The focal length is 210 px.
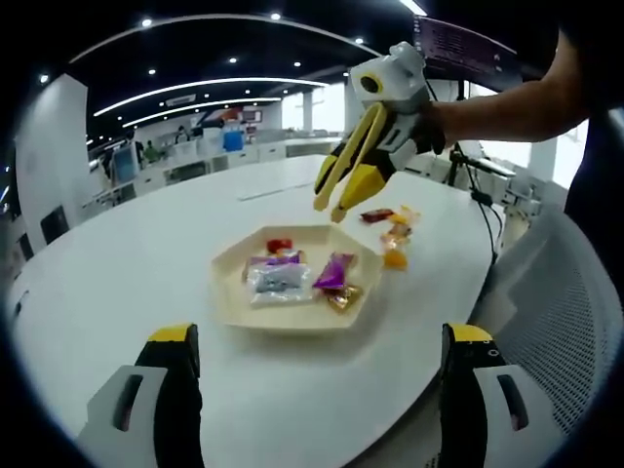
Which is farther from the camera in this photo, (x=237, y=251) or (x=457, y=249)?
(x=457, y=249)

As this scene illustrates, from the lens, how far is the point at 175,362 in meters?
0.061

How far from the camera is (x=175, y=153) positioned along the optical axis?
1.763 meters

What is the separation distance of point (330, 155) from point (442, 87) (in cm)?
509.9

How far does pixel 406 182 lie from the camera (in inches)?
28.50

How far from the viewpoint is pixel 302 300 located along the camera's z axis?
223 mm

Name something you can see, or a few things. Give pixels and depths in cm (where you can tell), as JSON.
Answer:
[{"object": "clear packet", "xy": [277, 281]}, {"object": "purple candy", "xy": [334, 271], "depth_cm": 24.4}, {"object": "table", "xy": [117, 273]}, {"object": "tray", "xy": [226, 283], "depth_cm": 24.5}, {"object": "loose sweets", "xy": [392, 234], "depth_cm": 33.3}, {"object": "gold sweet", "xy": [342, 296], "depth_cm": 22.2}]

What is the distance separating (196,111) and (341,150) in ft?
23.273

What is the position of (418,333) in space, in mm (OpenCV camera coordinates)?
(107, 103, 184)

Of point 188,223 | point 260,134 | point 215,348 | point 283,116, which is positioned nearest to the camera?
point 215,348

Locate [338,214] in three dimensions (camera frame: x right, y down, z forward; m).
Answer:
(0.019, -0.023, 0.195)

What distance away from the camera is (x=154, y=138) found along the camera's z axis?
4.141 meters

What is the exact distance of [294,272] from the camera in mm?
250

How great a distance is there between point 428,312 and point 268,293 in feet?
0.622

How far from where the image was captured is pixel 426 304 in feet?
0.718

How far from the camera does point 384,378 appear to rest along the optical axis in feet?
0.476

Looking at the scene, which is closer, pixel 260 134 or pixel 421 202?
pixel 421 202

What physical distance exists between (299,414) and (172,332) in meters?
0.117
